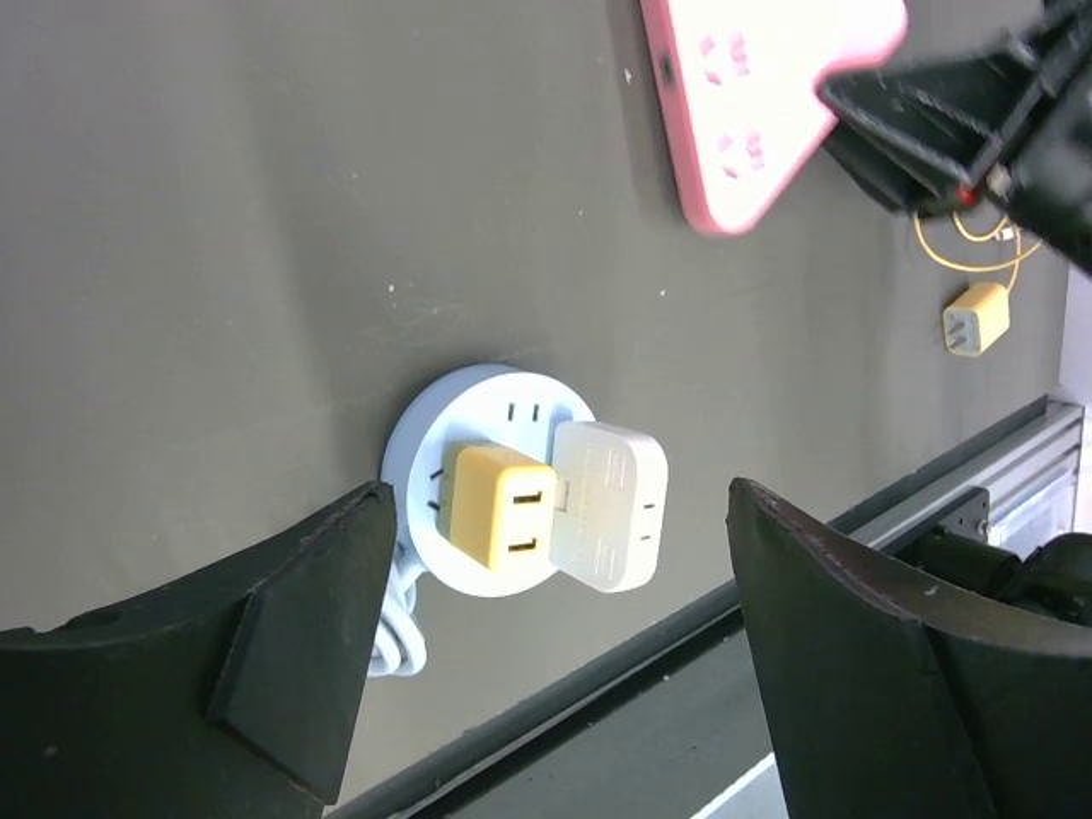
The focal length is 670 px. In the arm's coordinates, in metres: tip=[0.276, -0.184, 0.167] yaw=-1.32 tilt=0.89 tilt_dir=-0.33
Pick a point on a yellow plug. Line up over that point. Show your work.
Yellow plug: at (499, 490)
Spot straight below the gripper: (355, 407)
Offset right in the picture ≈ 0.028 m
Offset up in the picture ≈ -0.023 m
Picture right, in the arm's axes = (cos(yaw), sin(yaw)) = (cos(-1.32), sin(-1.32)) = (0.248, -0.969)
Picture up, in the arm's axes = (-sin(yaw), cos(yaw)) = (0.969, 0.248)
Move = offset right · picture right + offset up · picture up = 0.028 · (0.248, -0.969) + (-0.023) · (0.969, 0.248) = (-0.015, -0.033) m
Goal = tip + move = (0.276, -0.184) + (-0.015, -0.033) = (0.261, -0.217) m
Length of the move = √((-0.015)² + (-0.033)²) = 0.036 m
Lined up to begin with (within 0.02 m)? 0.036 ≥ 0.02, so no
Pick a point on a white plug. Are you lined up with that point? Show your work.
White plug: at (611, 468)
Spot straight below the gripper: (355, 407)
Offset right in the picture ≈ 0.080 m
Offset up in the picture ≈ -0.023 m
Picture right, in the arm's axes = (cos(yaw), sin(yaw)) = (cos(-1.32), sin(-1.32)) = (0.248, -0.969)
Picture up, in the arm's axes = (-sin(yaw), cos(yaw)) = (0.969, 0.248)
Move = offset right · picture right + offset up · picture up = 0.080 · (0.248, -0.969) + (-0.023) · (0.969, 0.248) = (-0.002, -0.083) m
Goal = tip + move = (0.276, -0.184) + (-0.002, -0.083) = (0.274, -0.267) m
Length of the move = √((-0.002)² + (-0.083)²) = 0.083 m
Lined up (within 0.02 m)? 0.083 ≥ 0.02, so no
